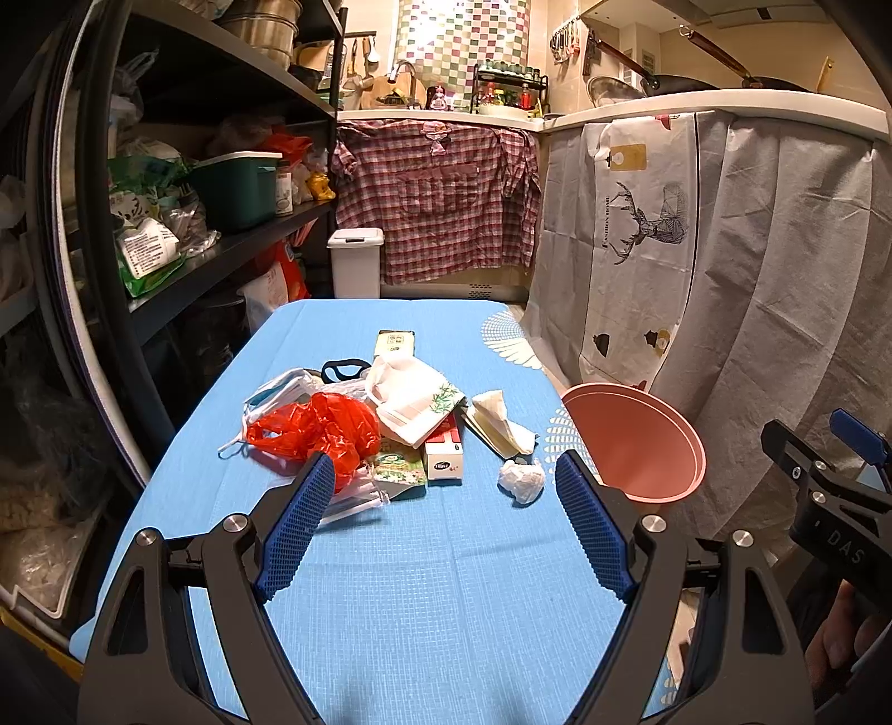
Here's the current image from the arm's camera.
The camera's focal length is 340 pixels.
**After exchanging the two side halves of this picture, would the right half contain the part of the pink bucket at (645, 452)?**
no

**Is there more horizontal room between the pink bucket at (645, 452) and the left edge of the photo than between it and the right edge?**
yes

